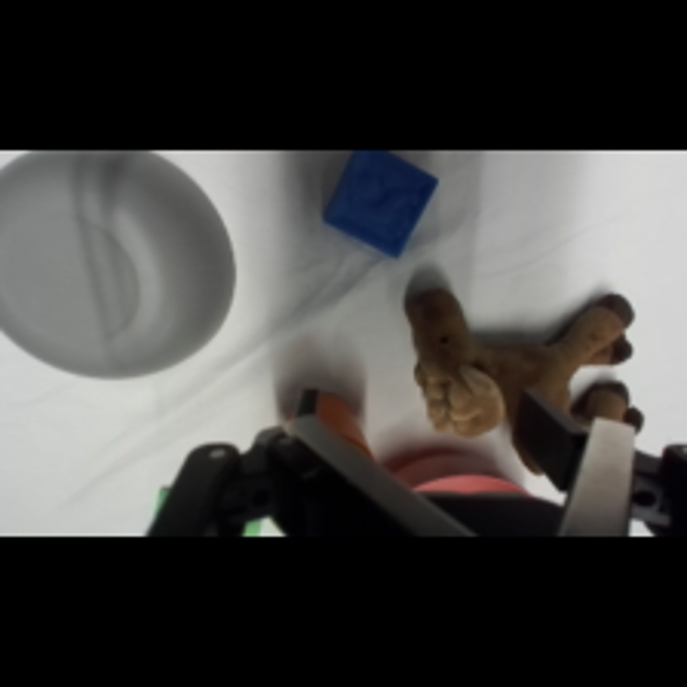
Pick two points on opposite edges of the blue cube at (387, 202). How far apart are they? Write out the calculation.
True size ≈ 5.7 cm
Endpoints: (340, 179), (419, 219)
Size in the image = √((419 − 340)² + (219 − 179)²) = 89 px
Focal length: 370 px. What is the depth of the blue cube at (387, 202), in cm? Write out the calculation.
Distance from the camera = focal length × true size / size in the image = 370 × 5.7 / 89 = 23.7 cm
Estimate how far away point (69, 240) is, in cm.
22.4
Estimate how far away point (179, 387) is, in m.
0.32
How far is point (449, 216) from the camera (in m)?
0.29
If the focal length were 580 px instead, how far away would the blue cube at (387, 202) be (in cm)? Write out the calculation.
Distance from the camera = focal length × true size / size in the image = 580 × 5.7 / 89 = 37.1 cm
